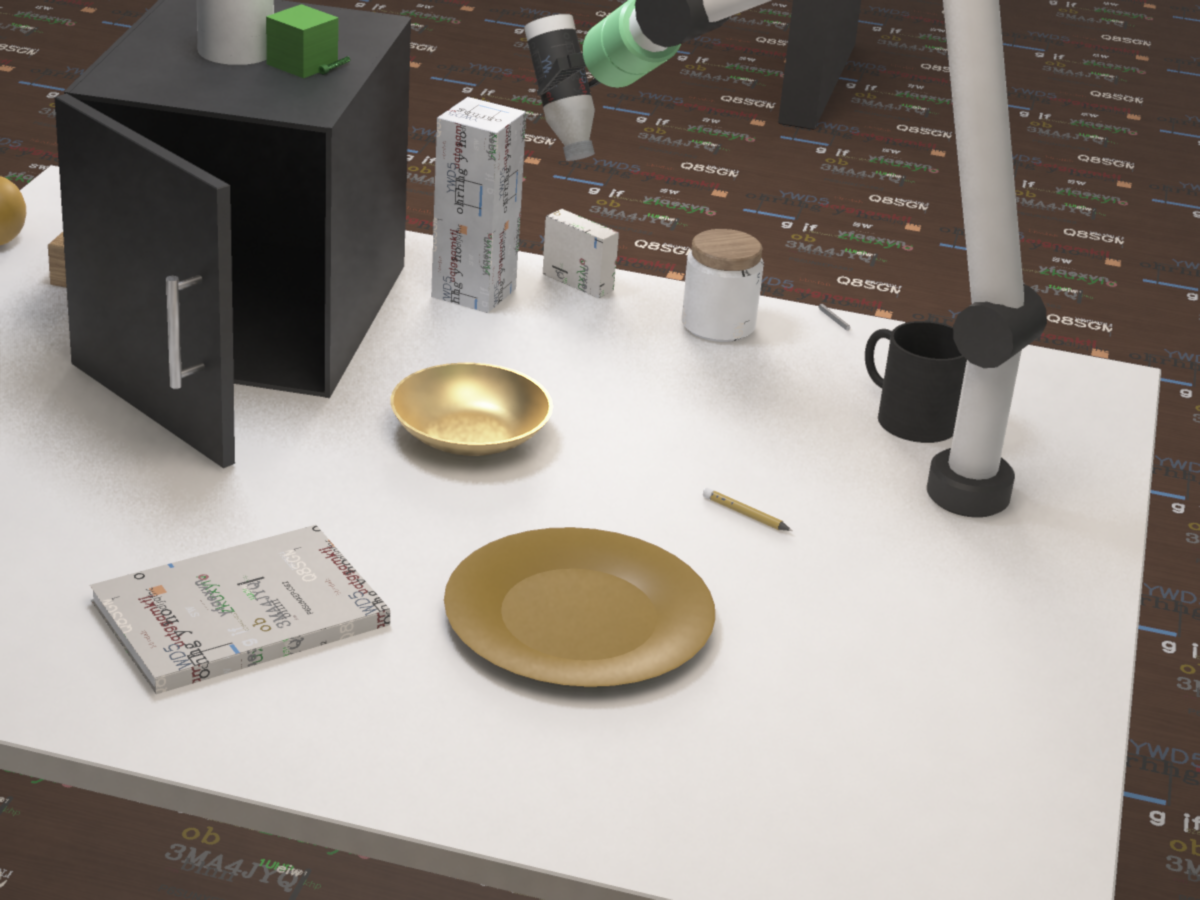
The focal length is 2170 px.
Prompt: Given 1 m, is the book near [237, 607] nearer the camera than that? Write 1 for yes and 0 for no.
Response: 0

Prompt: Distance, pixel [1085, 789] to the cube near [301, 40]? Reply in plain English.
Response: Close to 1.0 m.

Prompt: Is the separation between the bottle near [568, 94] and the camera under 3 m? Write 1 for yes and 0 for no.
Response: 1

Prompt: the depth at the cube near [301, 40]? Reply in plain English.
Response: Roughly 2.1 m from the viewpoint.

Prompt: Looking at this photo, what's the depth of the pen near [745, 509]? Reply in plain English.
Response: Somewhere near 2.1 m.

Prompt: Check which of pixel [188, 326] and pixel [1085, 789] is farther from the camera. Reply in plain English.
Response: Probably pixel [188, 326].

